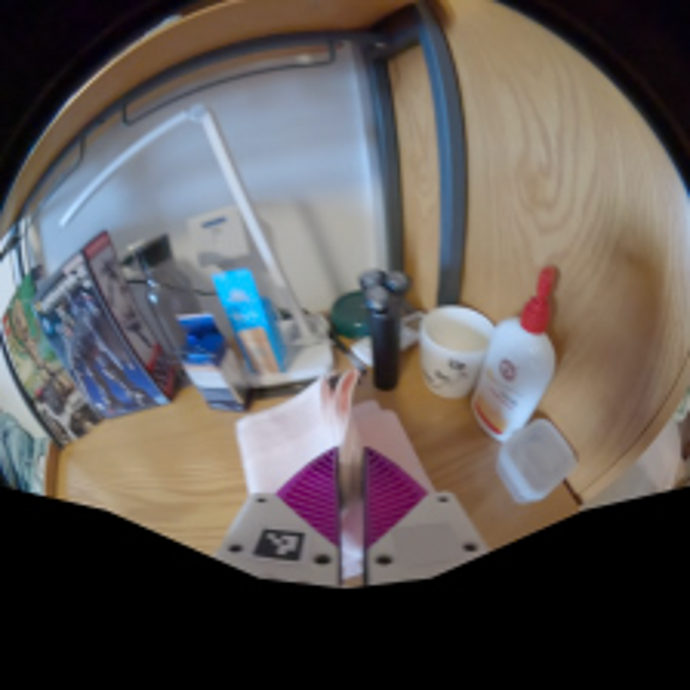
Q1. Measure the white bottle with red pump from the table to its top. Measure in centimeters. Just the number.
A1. 17.6

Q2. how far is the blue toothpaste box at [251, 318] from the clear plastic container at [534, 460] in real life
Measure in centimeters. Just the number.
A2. 37.2

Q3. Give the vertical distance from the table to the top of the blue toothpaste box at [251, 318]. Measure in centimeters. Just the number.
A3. 18.0

